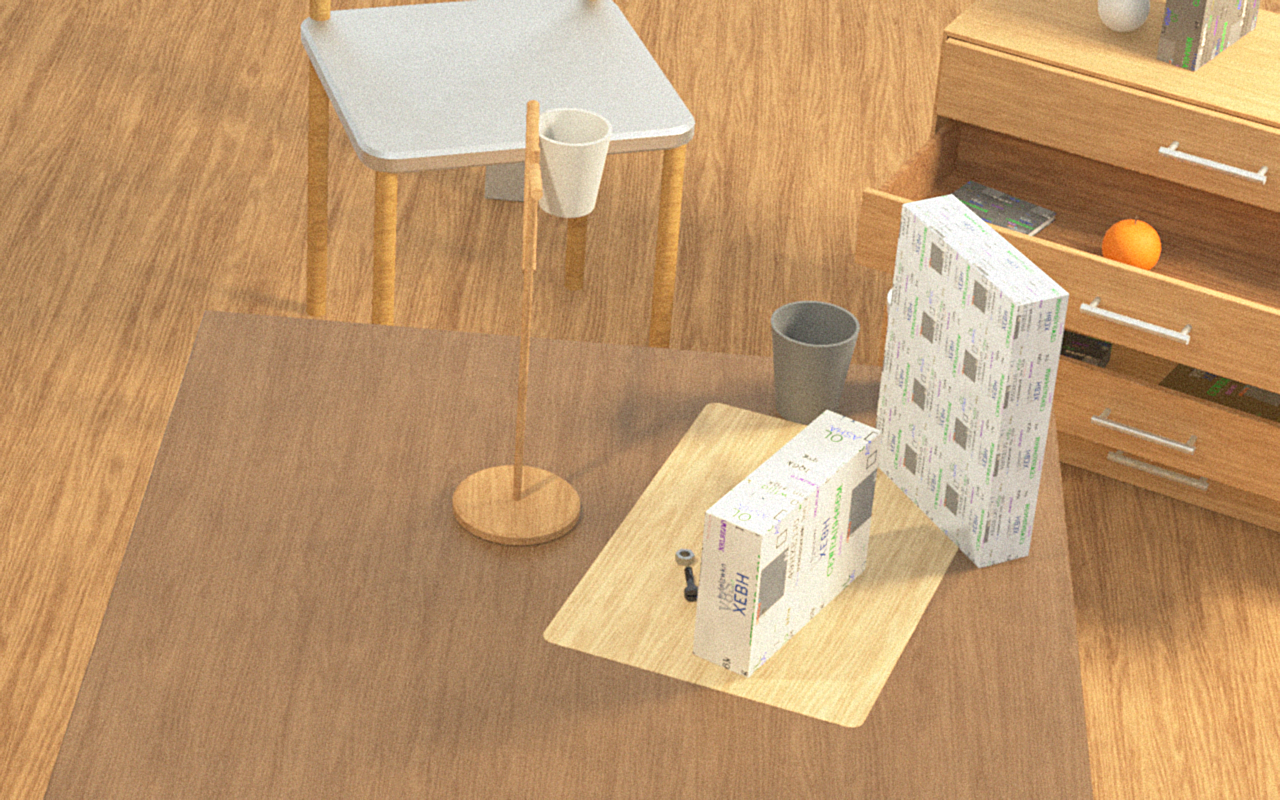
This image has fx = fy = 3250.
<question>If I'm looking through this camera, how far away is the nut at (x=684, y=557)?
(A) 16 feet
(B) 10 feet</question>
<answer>B</answer>
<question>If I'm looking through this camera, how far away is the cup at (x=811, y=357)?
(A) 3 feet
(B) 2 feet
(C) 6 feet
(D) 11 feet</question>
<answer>D</answer>
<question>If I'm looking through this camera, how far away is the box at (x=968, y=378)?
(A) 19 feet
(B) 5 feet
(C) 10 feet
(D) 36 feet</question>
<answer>C</answer>
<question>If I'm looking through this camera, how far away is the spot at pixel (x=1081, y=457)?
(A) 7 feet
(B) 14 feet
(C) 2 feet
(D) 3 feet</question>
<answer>B</answer>
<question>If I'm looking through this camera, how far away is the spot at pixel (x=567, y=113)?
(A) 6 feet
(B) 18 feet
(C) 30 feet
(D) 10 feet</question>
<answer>D</answer>
